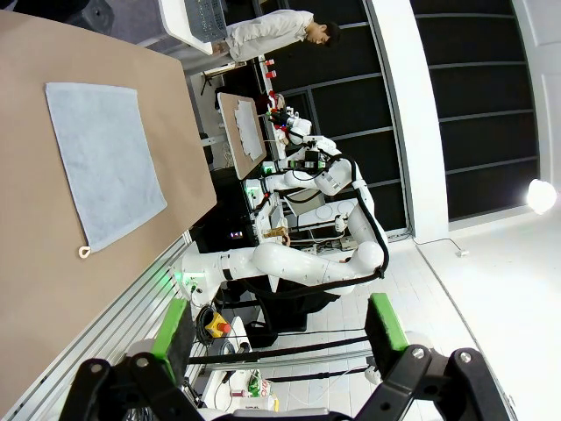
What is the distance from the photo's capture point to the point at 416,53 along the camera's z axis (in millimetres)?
3940

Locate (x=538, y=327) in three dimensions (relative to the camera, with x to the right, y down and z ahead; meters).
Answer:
(2.774, 1.173, 2.427)

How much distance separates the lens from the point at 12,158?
0.366 metres

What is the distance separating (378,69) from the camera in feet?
14.217

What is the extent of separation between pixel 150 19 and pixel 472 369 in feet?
11.042

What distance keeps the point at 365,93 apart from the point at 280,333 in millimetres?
3606

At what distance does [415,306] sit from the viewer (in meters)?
3.556

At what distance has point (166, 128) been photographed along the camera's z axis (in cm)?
92.7

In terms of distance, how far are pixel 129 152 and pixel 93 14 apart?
108.8 cm

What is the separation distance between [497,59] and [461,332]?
417.4cm

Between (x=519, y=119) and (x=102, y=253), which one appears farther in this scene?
(x=519, y=119)

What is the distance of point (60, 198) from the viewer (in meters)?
0.472

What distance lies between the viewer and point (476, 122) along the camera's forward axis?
423.2 cm

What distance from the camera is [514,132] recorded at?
4173 mm

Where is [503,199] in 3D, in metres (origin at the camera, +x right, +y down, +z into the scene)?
(3.947, -0.319, 4.611)

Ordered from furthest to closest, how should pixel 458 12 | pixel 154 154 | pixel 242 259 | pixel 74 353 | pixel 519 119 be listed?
1. pixel 519 119
2. pixel 458 12
3. pixel 242 259
4. pixel 154 154
5. pixel 74 353

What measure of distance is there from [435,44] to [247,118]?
343.4 cm

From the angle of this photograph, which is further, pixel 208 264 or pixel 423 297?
pixel 423 297

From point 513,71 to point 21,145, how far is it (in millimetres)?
5917

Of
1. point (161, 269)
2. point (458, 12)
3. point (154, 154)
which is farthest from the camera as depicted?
point (458, 12)

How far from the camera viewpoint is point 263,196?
2477mm

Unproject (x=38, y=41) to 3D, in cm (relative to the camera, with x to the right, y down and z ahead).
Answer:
(-45.5, -33.2, 40.6)

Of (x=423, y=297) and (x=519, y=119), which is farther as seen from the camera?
(x=519, y=119)
